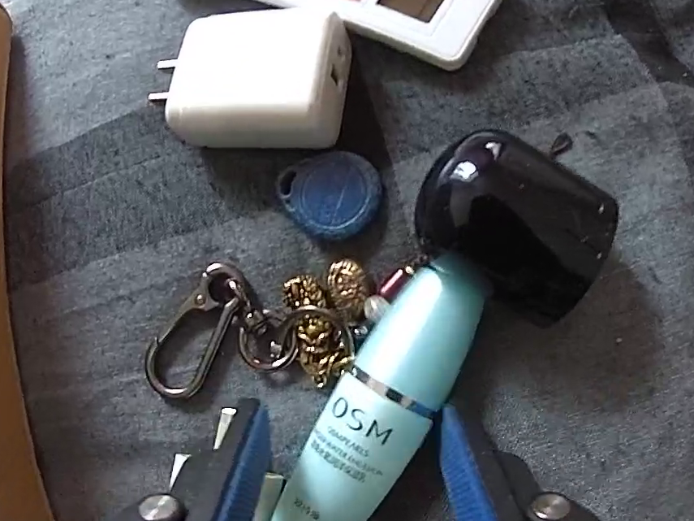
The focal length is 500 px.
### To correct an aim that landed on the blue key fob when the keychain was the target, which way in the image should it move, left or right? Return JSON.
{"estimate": "left"}

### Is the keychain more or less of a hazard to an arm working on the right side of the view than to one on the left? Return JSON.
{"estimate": "less"}

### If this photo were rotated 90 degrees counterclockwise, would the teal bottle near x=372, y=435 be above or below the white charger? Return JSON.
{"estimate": "above"}

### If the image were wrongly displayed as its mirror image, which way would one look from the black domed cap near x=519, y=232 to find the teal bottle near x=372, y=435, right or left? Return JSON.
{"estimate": "right"}

